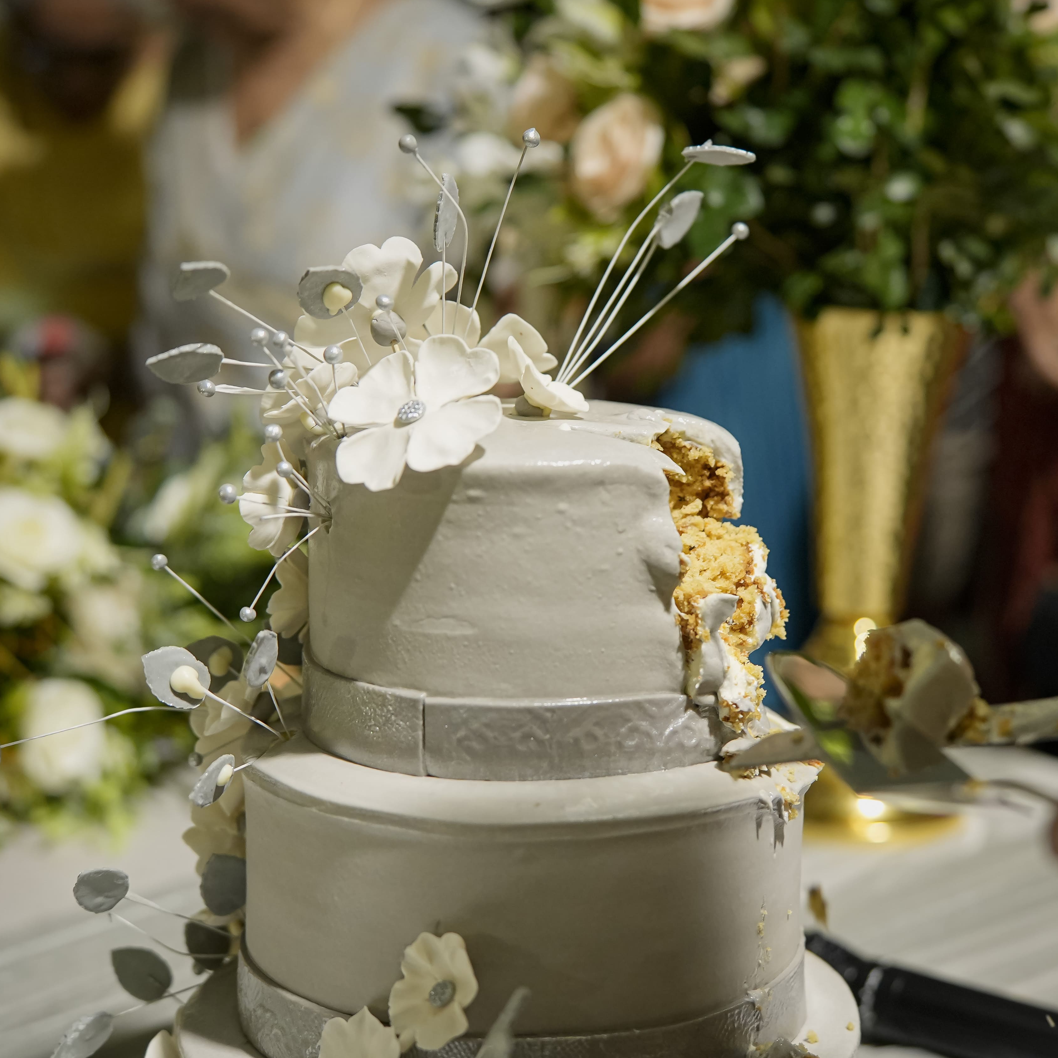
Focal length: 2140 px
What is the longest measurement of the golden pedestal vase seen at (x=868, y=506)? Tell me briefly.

I'd put the golden pedestal vase seen at (x=868, y=506) at 31.4 cm.

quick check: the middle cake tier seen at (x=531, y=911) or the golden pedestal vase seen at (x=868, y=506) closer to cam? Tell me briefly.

the middle cake tier

